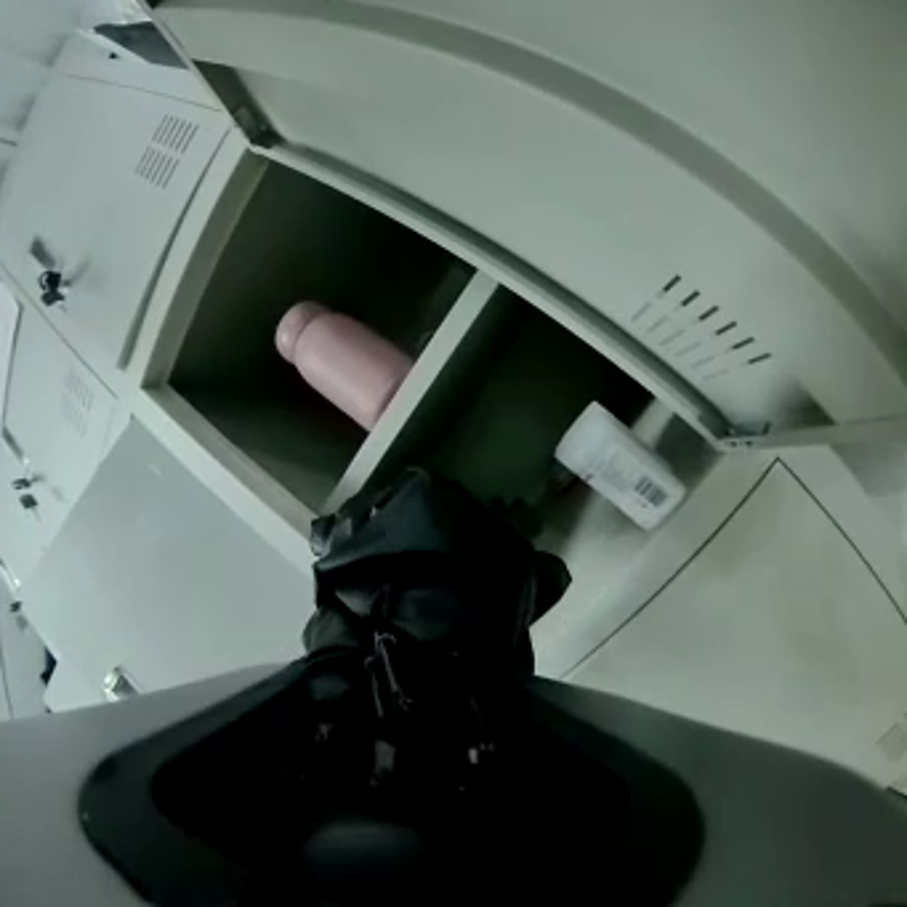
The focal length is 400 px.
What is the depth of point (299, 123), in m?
0.227
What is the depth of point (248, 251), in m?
0.365
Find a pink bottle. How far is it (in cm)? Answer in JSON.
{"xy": [357, 371], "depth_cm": 33.6}
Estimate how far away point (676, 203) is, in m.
0.108
